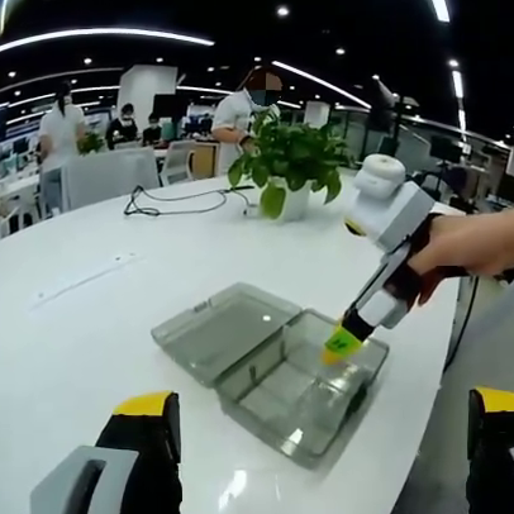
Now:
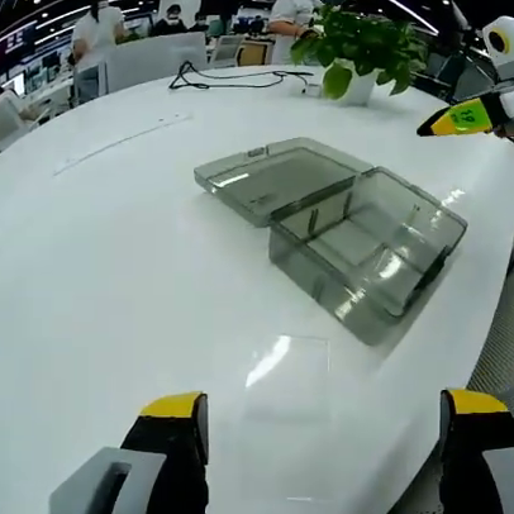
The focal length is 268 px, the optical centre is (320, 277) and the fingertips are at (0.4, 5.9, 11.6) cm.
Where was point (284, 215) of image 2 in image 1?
[225, 377]
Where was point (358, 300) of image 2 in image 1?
[296, 439]
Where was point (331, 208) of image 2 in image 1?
[267, 357]
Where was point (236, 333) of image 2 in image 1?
[204, 471]
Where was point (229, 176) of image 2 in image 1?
[181, 333]
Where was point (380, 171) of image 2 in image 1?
[308, 312]
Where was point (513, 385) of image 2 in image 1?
[450, 482]
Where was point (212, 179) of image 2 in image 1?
[166, 338]
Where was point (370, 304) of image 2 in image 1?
[301, 447]
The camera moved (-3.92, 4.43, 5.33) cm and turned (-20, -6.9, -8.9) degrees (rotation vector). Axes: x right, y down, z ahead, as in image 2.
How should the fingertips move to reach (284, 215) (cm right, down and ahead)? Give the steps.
Match in image 1: (225, 377)
Lens distortion: too large to triangulate
Estimated depth ≈ 19.9 cm
Right of the camera ≈ -2.8 cm
Down from the camera ≈ -4.7 cm
Offset = (right, down, depth) - fingertips = (-2.8, -4.7, 19.9) - (0.4, 5.9, 11.6) = (-3.2, -10.6, 8.3) cm
Is that point where the fingertips would close? no
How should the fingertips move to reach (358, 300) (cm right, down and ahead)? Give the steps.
Match in image 1: (296, 439)
Lens distortion: too large to triangulate
Estimated depth ≈ 15.9 cm
Right of the camera = (x - centre x) · depth / focal length = (358 - 320) · 15.9 / 268 = 2.3 cm
Down from the camera = (y - centre y) · depth / focal length = (300 - 277) · 15.9 / 268 = 1.4 cm
Offset = (right, down, depth) - fingertips = (2.3, 1.4, 15.9) - (0.4, 5.9, 11.6) = (1.9, -4.5, 4.3) cm
Is that point where the fingertips would close? no
